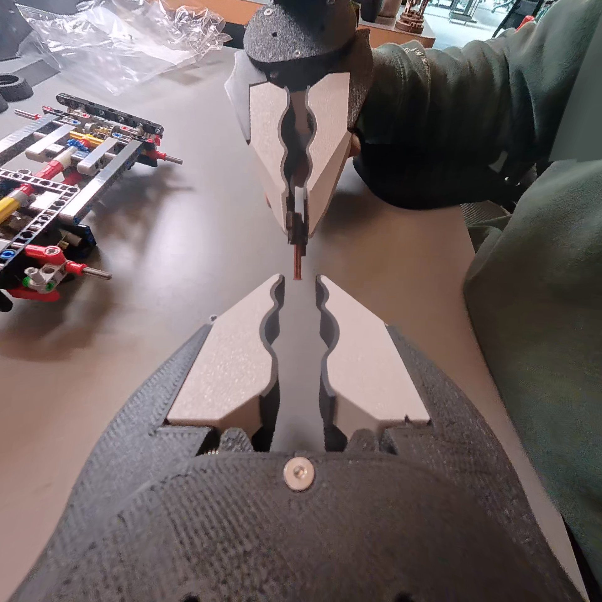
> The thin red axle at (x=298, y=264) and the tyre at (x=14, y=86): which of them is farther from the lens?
tyre
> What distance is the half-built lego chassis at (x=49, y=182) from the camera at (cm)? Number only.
17.3
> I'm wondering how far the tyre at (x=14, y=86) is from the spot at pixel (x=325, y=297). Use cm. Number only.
47.8
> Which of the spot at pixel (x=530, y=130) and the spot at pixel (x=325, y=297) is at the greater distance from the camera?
spot at pixel (x=530, y=130)
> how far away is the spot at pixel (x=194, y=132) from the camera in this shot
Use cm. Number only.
32.1
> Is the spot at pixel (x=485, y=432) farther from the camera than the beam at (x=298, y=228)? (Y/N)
N
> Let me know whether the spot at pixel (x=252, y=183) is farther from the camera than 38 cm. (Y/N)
N
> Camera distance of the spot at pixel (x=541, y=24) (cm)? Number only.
23.3
